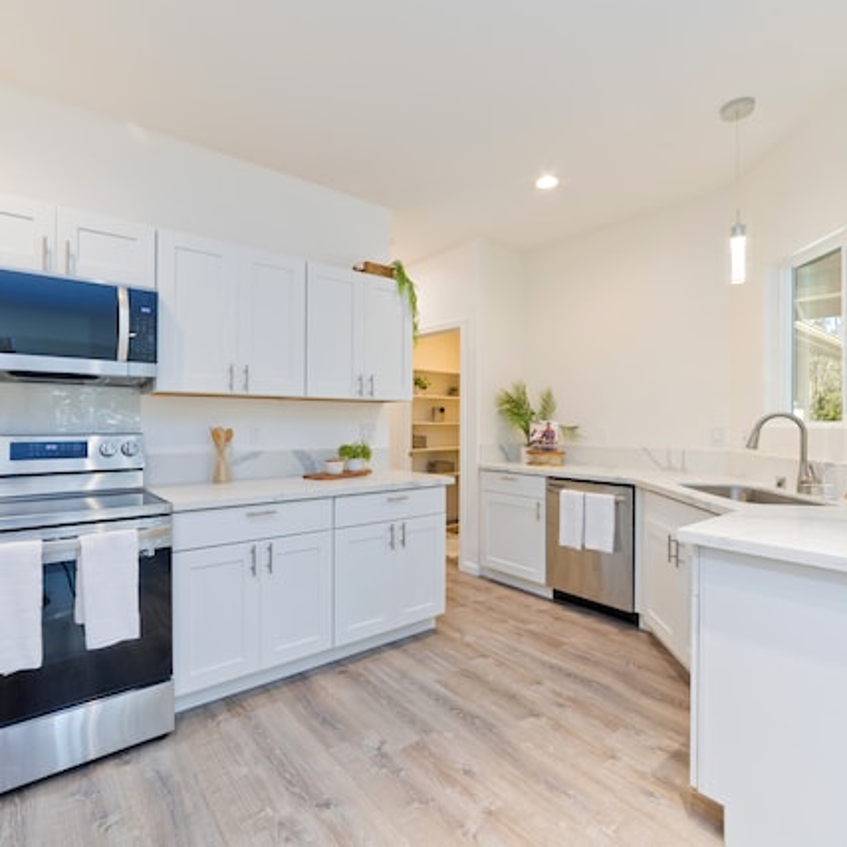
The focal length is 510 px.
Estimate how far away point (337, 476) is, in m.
2.955
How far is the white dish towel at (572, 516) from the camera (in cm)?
330.7
